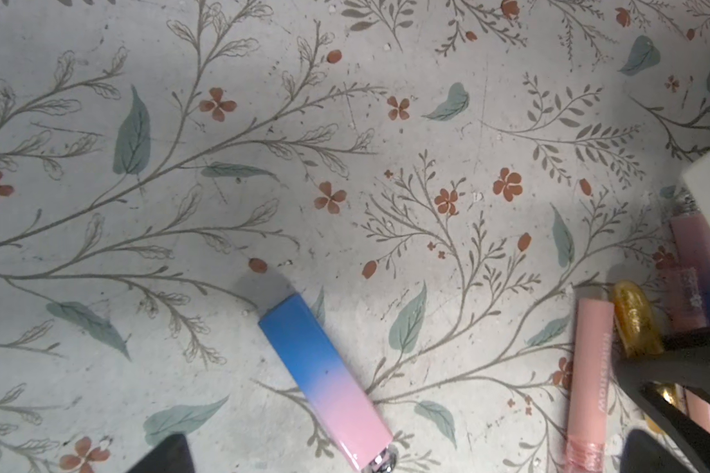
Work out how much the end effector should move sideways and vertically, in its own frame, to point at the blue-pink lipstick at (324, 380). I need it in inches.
The gripper should go 1.2 inches left and 1.8 inches down.
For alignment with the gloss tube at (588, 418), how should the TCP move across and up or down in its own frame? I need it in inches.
Aligning the claw with the gloss tube at (588, 418) in the tool frame takes 3.5 inches right and 3.5 inches down.
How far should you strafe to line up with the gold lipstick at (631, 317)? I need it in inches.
4.6 inches right.
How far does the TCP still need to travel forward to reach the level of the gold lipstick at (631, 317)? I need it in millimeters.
Something like 110 millimeters.
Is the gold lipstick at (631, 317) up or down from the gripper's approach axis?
In the gripper frame, pointing straight at the gold lipstick at (631, 317) requires the gripper to move down.
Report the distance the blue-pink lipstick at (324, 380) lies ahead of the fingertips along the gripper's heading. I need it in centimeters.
I'd say 6.1 centimeters.
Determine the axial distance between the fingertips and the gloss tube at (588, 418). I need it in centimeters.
I'd say 8.1 centimeters.
